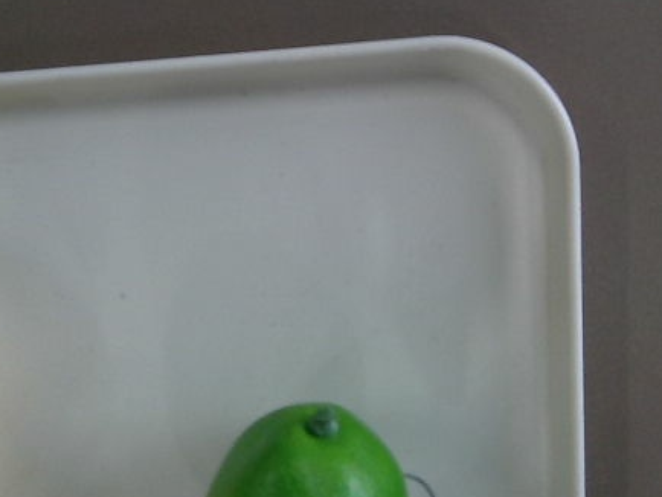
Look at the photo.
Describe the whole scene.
A pale tray with a raised rim and a rounded corner sits on a dark grey-brown surface. A shiny green fruit with a small stem nub is partly cut off by the bottom edge of the picture, with a thin, dark curved line beside it. The rest of the visible tray is empty.
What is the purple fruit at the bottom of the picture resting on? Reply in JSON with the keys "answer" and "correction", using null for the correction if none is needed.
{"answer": "a white tray", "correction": "The fruit is green, not purple."}
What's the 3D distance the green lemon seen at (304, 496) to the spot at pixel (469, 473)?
Approx. 6 centimetres
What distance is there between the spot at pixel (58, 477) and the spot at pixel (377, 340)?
Approx. 10 centimetres
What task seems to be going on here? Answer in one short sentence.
The robot may be about to pick up or has just put down the fruit, but a single still doesn't show which.
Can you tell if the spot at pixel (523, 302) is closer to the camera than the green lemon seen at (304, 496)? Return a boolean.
False
